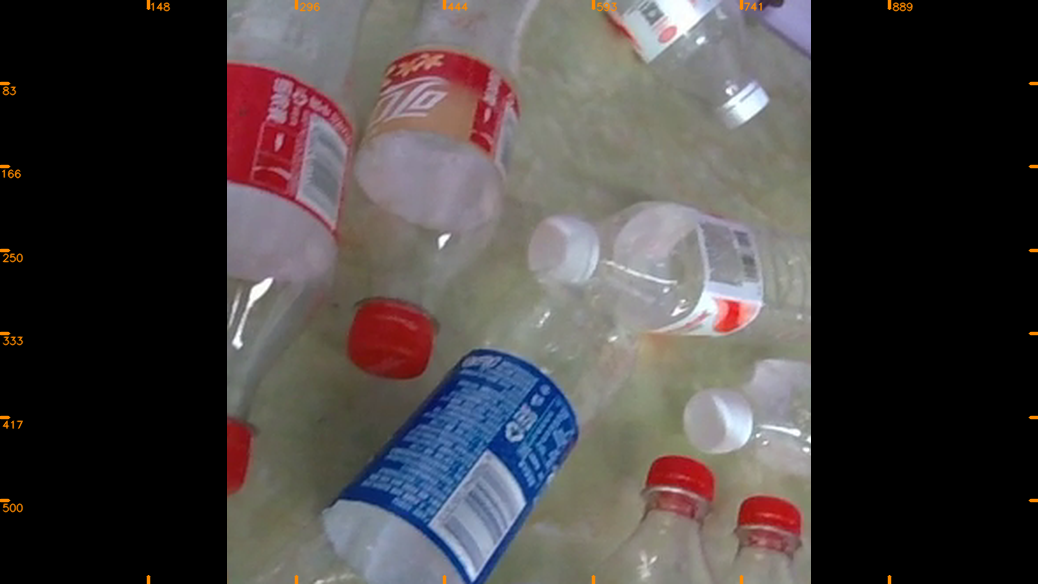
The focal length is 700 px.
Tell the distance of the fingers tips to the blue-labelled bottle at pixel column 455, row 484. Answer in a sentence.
The blue-labelled bottle at pixel column 455, row 484 lies roughly 11.7 centimeters from the fingertips.
